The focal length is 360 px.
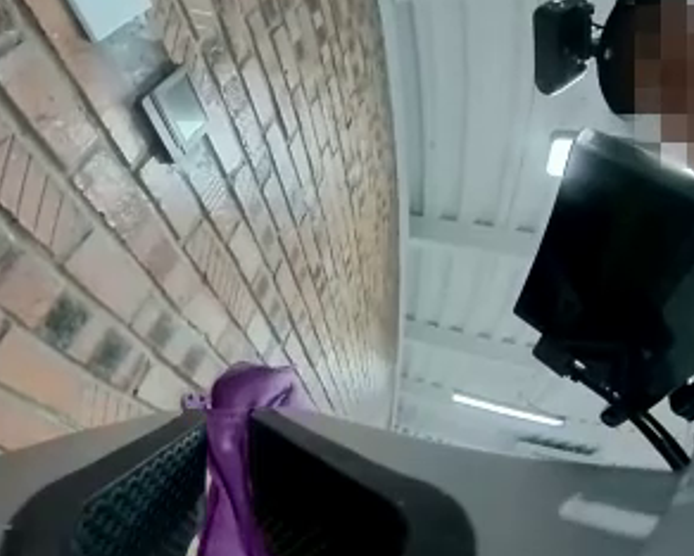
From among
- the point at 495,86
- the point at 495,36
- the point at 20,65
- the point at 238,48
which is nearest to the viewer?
the point at 20,65

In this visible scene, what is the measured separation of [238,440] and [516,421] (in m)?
4.468

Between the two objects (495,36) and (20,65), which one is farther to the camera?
(495,36)

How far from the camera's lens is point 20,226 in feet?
0.686

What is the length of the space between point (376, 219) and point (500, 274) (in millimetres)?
1475

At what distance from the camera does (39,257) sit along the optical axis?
9.20 inches

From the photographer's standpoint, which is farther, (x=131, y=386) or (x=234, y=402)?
(x=131, y=386)

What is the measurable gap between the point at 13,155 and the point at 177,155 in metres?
0.189

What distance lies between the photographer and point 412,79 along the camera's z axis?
1628mm

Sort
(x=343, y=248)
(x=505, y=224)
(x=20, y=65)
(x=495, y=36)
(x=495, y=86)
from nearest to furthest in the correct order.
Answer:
(x=20, y=65) < (x=343, y=248) < (x=495, y=36) < (x=495, y=86) < (x=505, y=224)

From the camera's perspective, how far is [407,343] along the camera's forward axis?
11.924 feet

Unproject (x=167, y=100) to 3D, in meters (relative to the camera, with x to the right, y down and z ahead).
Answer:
(-0.185, -0.193, 0.322)

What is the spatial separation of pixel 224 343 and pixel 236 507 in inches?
14.68

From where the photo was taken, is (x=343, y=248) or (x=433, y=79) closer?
(x=343, y=248)

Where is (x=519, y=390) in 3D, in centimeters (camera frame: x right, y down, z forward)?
(178.6, 115.2, 380.7)

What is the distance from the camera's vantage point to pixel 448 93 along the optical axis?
65.09 inches

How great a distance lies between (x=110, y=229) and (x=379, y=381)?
2343 mm

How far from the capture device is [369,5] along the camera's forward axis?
961mm

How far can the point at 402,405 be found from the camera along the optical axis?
415.1 centimetres

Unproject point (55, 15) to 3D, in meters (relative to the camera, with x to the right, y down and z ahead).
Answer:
(-0.229, -0.223, 0.182)

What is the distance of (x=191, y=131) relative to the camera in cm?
36.9

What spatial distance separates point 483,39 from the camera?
4.572 ft

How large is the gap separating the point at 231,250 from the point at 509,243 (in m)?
2.116
